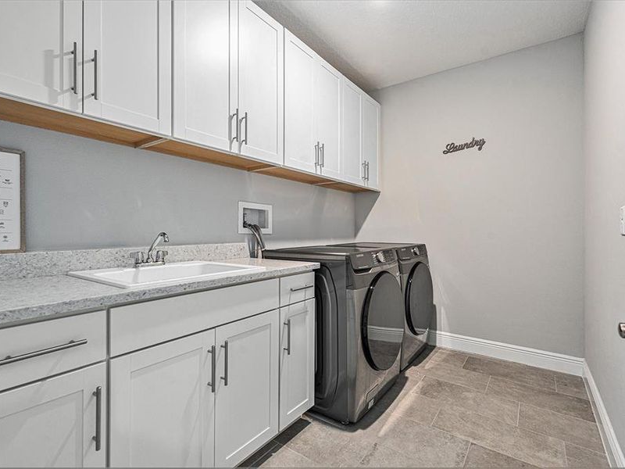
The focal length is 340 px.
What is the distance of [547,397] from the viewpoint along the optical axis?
2.17 m

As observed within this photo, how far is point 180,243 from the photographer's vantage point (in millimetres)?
1953

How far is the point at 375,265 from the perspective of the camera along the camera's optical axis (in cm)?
205

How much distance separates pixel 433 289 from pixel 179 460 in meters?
2.55

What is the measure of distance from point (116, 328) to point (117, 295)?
0.36ft

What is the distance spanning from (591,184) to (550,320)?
1.10 m

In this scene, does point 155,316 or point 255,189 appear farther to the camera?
point 255,189

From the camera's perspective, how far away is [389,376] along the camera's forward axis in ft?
7.16

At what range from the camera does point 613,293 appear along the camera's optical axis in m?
1.57

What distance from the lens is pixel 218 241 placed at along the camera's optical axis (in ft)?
7.13

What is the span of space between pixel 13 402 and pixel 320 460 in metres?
1.25

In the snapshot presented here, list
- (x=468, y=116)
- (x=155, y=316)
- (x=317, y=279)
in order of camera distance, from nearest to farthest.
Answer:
(x=155, y=316), (x=317, y=279), (x=468, y=116)

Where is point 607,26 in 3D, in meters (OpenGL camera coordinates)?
(1.52, 1.07, -1.71)

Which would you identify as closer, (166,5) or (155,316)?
(155,316)

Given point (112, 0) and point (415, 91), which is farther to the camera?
point (415, 91)

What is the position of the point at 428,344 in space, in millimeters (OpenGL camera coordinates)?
(1092, -1031, -3141)

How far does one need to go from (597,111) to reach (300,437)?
251cm

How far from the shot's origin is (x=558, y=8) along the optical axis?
2.21 meters

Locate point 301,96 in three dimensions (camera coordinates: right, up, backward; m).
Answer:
(-0.07, 0.96, -2.32)

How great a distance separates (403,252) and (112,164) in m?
1.99

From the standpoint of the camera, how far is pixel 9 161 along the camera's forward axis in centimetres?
134

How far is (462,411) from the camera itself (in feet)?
6.56

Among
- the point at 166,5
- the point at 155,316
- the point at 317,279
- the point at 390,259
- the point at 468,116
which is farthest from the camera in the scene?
the point at 468,116
